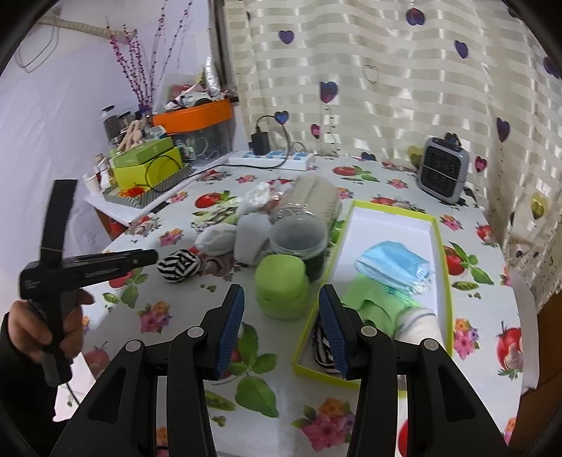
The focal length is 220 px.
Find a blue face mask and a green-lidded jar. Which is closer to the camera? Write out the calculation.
Blue face mask: at (389, 264), depth: about 23.4 cm
Green-lidded jar: at (281, 281), depth: about 20.3 cm
Comparison: 20.3 < 23.4
Closer to the camera: green-lidded jar
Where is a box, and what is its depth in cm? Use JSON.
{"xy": [153, 172], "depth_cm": 54.1}
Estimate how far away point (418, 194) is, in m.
0.421
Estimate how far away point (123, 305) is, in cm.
25.9
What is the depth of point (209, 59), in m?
0.563
